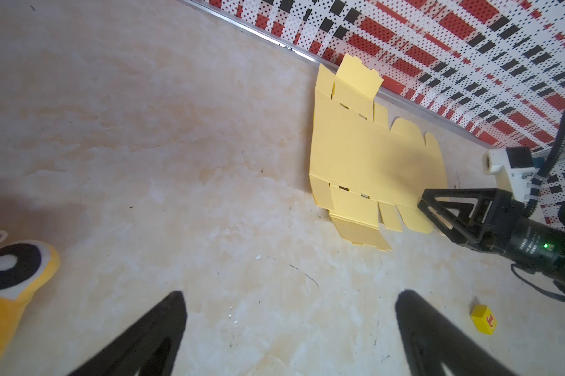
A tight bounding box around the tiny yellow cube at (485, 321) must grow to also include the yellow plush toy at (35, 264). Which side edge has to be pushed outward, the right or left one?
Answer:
left
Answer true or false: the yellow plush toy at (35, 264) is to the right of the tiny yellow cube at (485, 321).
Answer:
false
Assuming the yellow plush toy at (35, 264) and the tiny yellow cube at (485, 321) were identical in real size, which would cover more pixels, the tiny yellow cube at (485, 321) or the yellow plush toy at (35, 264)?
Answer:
the yellow plush toy
